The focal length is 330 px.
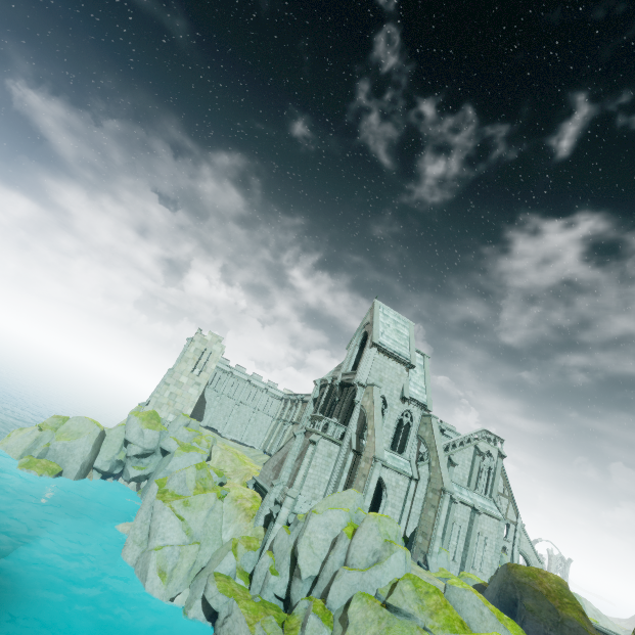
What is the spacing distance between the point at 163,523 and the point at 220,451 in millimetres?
19281

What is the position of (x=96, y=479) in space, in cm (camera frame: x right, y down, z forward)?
(-2524, 1888, 3685)

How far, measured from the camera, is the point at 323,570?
61.2 ft

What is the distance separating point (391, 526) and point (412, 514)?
14629 mm

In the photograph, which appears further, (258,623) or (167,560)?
(167,560)

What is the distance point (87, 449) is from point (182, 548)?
19.6m

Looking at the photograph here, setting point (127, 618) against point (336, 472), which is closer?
point (127, 618)

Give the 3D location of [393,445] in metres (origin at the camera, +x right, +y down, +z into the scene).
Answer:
(7.84, 13.59, 33.72)

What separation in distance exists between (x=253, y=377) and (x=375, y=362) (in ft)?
119

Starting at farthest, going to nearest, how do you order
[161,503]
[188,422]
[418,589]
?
1. [188,422]
2. [161,503]
3. [418,589]

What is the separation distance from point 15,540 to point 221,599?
63.6 feet

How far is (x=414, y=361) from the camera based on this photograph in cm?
3285

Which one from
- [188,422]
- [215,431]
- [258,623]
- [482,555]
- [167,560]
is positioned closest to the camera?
[258,623]

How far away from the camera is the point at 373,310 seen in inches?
1356

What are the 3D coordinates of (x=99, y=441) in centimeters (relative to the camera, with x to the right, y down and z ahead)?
(-2476, 1448, 3673)

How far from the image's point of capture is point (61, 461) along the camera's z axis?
111ft

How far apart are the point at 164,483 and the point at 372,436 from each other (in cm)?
1761

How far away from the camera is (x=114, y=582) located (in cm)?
2159

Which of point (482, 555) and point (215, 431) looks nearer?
point (482, 555)

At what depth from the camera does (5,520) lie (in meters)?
26.4

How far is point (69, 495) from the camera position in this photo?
3279 centimetres

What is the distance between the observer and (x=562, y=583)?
20.0 meters

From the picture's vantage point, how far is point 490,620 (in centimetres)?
1336
